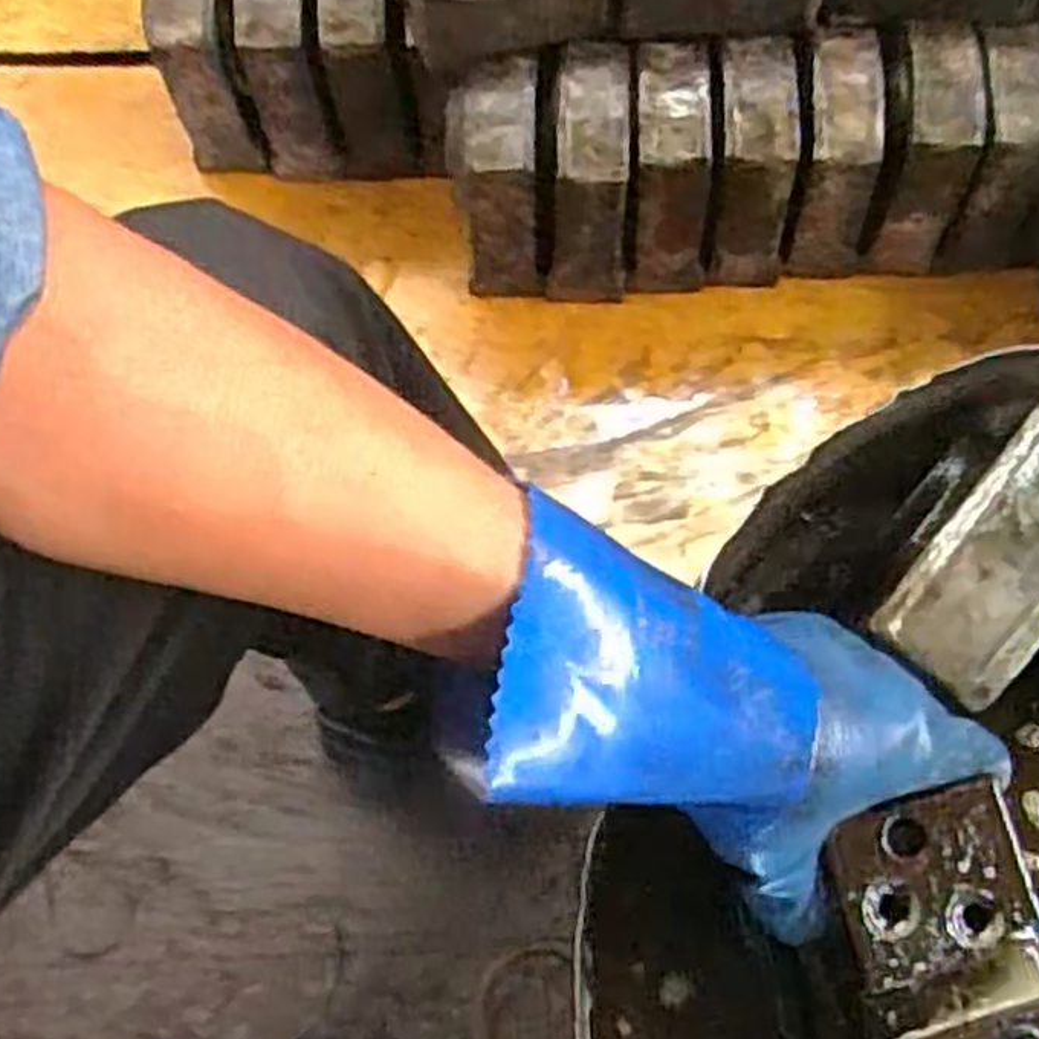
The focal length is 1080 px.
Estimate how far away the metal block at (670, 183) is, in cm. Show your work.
Edges: (675, 43), (667, 291)
Physical size ≈ 22.9 cm
Apparent size = √((675 - 667)² + (291 - 43)²) = 248 px
Depth = focal length · physical size / apparent size = 1080 · 22.9 / 248 = 99.7 cm
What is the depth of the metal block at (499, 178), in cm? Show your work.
Edges: (494, 64), (501, 297)
Physical size ≈ 21.6 cm
Apparent size = √((501 - 494)² + (297 - 64)²) = 233 px
Depth = focal length · physical size / apparent size = 1080 · 21.6 / 233 = 100.1 cm
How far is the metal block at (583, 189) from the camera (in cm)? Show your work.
Edges: (595, 44), (585, 301)
Physical size ≈ 23.9 cm
Apparent size = √((595 - 585)² + (301 - 44)²) = 257 px
Depth = focal length · physical size / apparent size = 1080 · 23.9 / 257 = 100.4 cm
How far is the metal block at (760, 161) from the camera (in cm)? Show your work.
Edges: (763, 37), (750, 285)
Physical size ≈ 23.3 cm
Apparent size = √((763 - 750)² + (285 - 37)²) = 248 px
Depth = focal length · physical size / apparent size = 1080 · 23.3 / 248 = 101.5 cm
